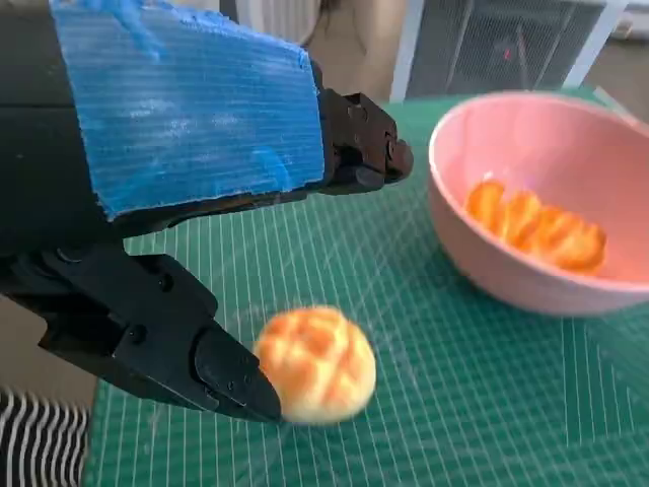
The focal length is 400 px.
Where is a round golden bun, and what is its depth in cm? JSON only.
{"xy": [315, 362], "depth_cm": 22.5}
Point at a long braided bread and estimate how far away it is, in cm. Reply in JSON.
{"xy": [535, 225], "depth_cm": 26.7}
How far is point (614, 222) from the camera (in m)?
0.314
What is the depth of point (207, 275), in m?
0.321
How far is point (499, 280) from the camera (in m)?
0.247
